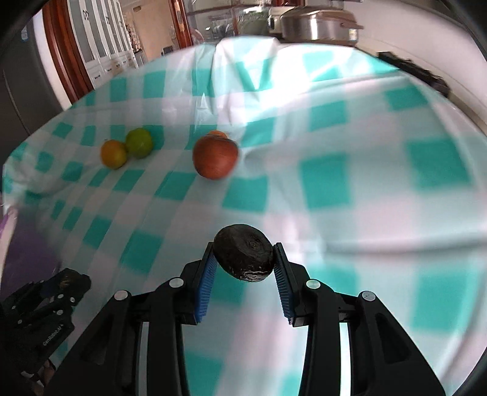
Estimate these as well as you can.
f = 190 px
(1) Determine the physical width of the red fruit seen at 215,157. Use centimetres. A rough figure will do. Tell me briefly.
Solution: In reality, the red fruit seen at 215,157 is 6 centimetres wide.
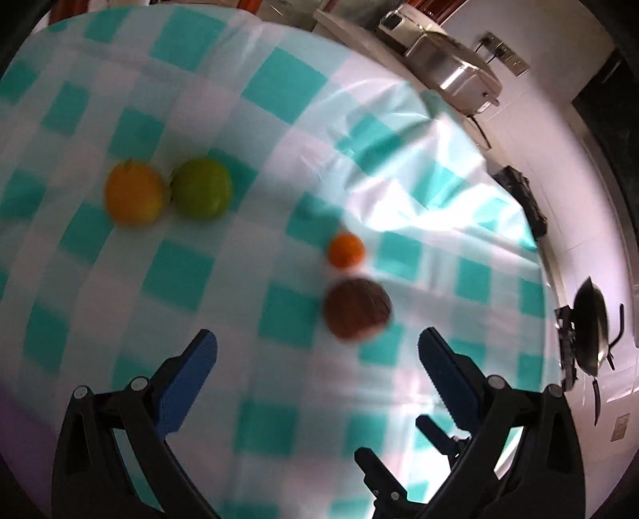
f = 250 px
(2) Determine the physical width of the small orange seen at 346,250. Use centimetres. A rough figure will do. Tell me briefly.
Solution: In reality, the small orange seen at 346,250 is 4 centimetres wide.
